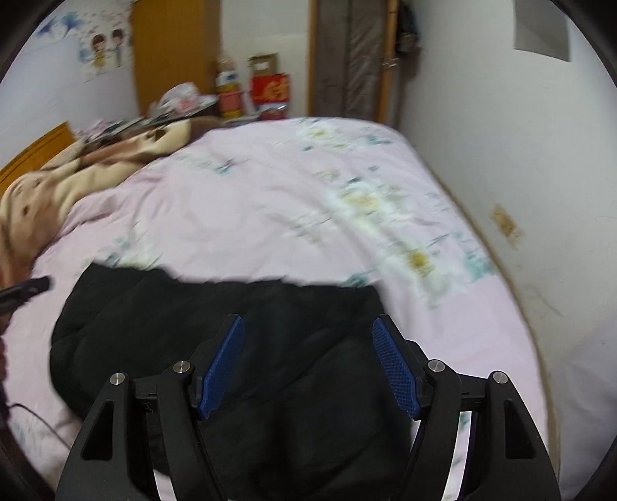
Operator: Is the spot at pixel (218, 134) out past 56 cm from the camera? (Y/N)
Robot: Y
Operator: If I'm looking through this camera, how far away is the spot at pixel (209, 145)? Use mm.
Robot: Estimated at 834 mm.
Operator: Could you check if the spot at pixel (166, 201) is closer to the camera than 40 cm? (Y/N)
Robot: N
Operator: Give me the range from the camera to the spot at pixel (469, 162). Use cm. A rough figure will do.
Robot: Its depth is about 112 cm.
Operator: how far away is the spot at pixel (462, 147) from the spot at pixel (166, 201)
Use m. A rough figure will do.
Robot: Somewhere around 1.61 m.
